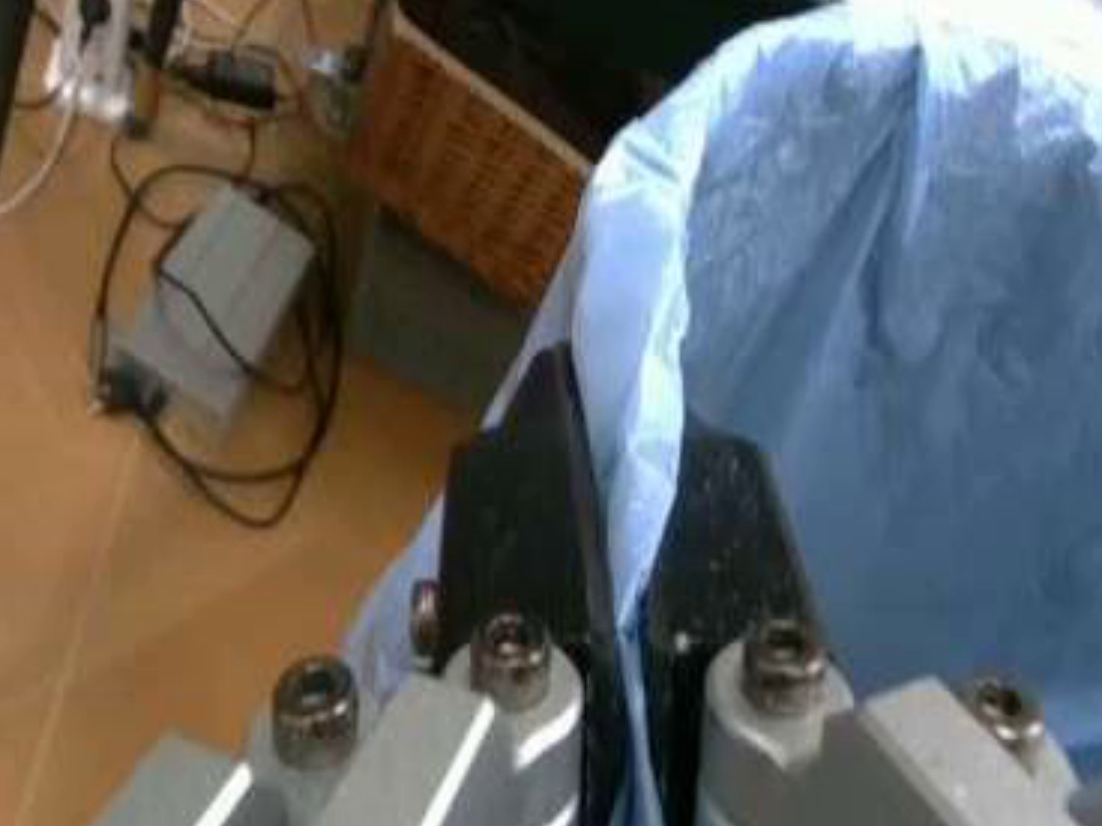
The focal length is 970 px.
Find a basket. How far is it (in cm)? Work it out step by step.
Pixel: (456, 169)
Opposite edges: (408, 229), (510, 100)
Size in pixels = √((510 - 408)² + (229 - 100)²) = 164 px
True size ≈ 17.9 cm
Depth = focal length × true size / size in pixels = 970 × 17.9 / 164 = 105.9 cm
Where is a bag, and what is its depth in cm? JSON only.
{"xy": [1001, 372], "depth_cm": 20.7}
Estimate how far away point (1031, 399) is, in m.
0.209
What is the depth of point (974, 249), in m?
0.195
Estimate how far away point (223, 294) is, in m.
1.087
